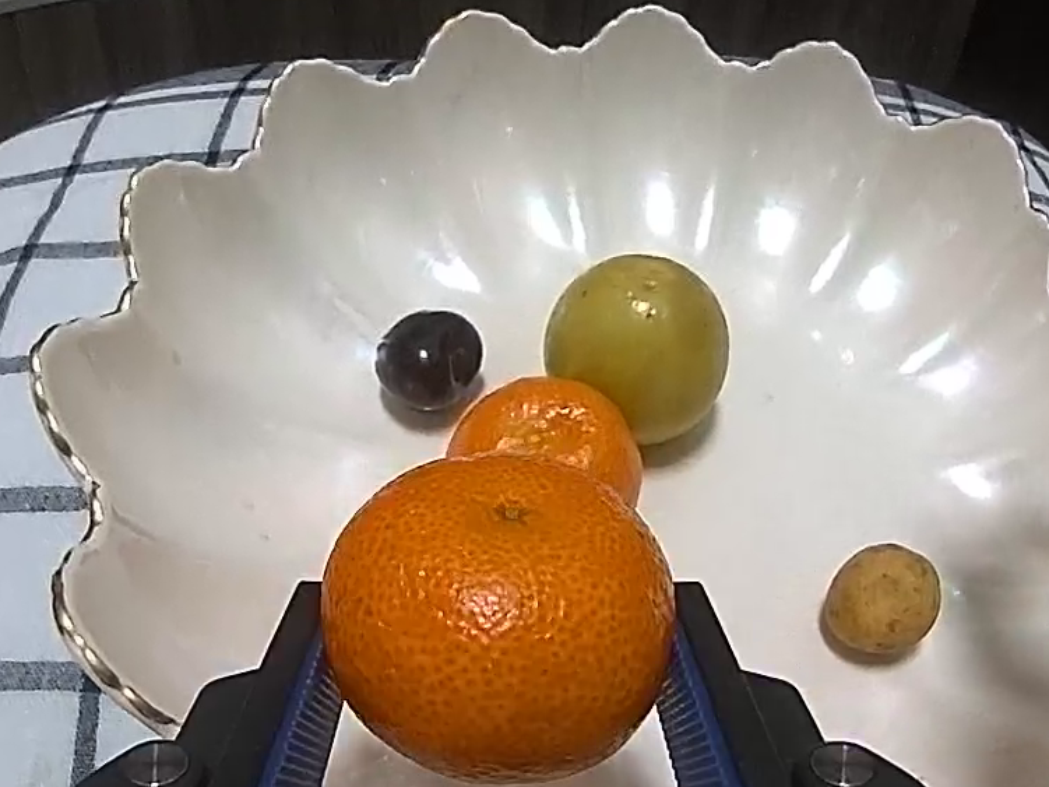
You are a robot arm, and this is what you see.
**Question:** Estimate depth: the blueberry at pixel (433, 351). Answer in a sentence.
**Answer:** It's about 21.5 cm away.

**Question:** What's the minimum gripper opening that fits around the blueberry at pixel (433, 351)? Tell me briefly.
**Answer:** Around 2.7 cm, I'd say.

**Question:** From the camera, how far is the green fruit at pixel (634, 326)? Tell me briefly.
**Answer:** 19.9 cm from the camera.

